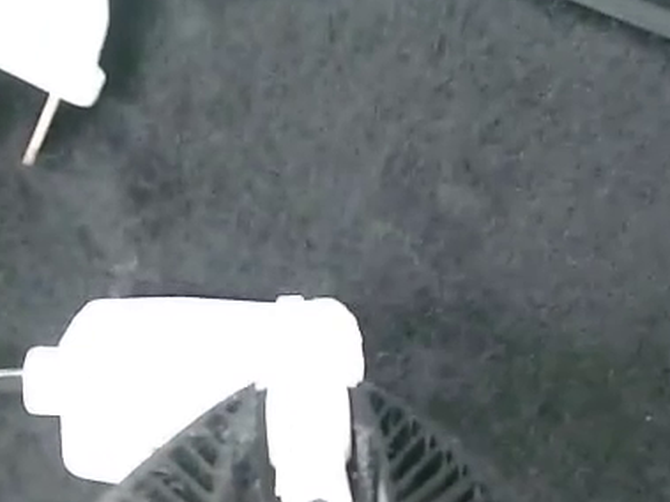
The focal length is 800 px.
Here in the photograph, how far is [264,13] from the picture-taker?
138mm

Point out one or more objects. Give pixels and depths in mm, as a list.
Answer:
- white plug [190, 379]: 130 mm

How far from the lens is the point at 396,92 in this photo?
141 mm

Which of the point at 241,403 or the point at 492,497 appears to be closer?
the point at 492,497

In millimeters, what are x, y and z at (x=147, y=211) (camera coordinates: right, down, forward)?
(-33, -7, 144)

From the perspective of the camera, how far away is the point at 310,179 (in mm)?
143

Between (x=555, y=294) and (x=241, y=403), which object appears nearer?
(x=241, y=403)

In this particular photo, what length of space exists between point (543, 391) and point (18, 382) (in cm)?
9.8

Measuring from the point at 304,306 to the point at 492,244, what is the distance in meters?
0.037

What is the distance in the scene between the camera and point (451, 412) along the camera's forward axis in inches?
5.93

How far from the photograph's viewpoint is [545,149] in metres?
0.143

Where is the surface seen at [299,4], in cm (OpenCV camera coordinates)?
(-0.6, -4.1, 13.8)

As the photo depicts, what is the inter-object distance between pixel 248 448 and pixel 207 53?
0.222 ft

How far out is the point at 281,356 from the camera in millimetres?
127

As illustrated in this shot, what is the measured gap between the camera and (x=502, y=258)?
146 mm

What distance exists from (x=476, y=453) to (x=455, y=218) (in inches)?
1.81

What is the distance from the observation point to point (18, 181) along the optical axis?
0.470 feet
